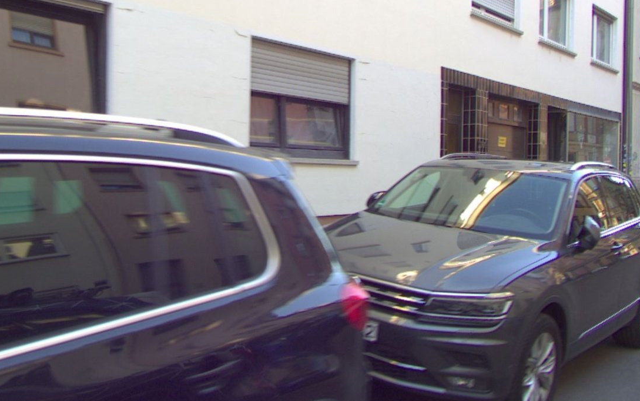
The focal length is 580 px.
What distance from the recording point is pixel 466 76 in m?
11.0

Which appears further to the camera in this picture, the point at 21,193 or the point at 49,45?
the point at 49,45

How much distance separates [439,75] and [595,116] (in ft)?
33.9

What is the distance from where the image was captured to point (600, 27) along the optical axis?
55.9 ft

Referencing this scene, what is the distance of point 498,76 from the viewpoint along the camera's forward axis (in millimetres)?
11968

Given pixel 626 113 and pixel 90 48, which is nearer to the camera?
pixel 90 48

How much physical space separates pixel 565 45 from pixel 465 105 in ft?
14.0

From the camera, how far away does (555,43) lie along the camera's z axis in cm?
1403

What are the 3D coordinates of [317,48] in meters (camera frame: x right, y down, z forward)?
(-0.06, -1.97, 7.93)

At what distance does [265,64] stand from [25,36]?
3.79 m

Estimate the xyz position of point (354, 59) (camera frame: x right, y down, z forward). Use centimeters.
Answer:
(46, -196, 859)

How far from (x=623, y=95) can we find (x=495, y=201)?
1295cm

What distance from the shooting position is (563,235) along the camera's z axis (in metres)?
4.40

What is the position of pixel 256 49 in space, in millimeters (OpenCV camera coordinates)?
(-795, -1789, 7138)

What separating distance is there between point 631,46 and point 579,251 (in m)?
16.0

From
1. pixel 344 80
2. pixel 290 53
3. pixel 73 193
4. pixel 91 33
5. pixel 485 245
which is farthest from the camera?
pixel 344 80

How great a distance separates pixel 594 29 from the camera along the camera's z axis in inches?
629

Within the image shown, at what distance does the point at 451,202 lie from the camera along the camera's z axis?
6.13 m

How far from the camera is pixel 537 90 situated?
43.8 feet

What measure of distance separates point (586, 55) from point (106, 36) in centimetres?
1336

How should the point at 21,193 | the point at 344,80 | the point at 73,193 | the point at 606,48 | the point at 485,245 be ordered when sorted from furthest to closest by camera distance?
1. the point at 606,48
2. the point at 344,80
3. the point at 485,245
4. the point at 73,193
5. the point at 21,193

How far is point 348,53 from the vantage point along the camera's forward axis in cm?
839
